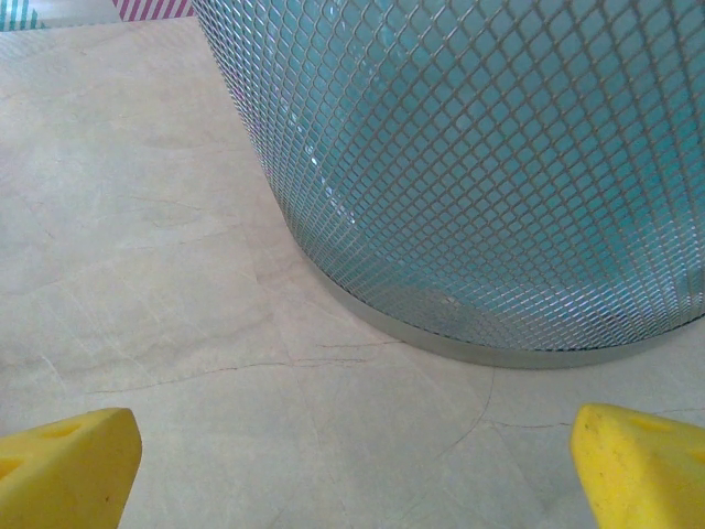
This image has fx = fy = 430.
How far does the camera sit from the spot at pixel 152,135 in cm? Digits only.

28.0

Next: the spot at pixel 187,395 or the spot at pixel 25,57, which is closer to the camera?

spot at pixel 187,395

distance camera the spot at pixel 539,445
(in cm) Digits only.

14.1

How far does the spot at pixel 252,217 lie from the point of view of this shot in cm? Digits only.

22.2

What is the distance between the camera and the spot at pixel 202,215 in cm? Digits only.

22.8

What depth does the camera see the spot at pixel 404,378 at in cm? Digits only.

16.0

